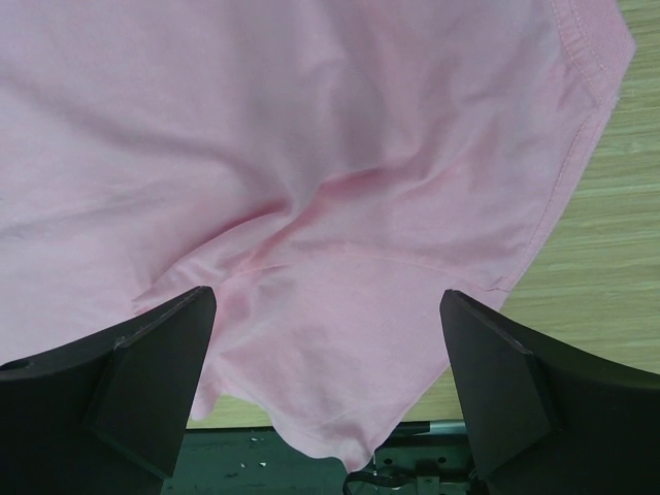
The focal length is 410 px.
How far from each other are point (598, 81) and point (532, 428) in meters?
0.191

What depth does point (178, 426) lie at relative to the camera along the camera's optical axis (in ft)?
0.383

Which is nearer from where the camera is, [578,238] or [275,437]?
[578,238]

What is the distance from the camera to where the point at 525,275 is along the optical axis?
24.6 cm

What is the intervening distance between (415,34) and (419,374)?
212 mm

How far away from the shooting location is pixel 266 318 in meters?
0.270

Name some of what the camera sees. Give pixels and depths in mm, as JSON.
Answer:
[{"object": "sleeve", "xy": [351, 340], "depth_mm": 273}]

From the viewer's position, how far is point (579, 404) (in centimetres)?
6.5

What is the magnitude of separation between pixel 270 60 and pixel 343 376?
0.683 feet

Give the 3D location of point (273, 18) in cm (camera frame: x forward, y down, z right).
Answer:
(19.9, -11.4, -2.9)

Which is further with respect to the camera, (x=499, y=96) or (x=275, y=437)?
(x=275, y=437)

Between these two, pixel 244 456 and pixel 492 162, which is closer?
pixel 492 162

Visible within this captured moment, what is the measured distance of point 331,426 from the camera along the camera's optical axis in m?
0.296

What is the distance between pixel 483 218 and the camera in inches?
9.13

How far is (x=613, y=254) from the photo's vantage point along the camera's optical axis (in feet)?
0.776

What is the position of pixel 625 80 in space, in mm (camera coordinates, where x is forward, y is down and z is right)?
(200, -83, 147)

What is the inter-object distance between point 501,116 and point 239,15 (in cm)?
14.3

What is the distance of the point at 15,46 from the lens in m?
0.211
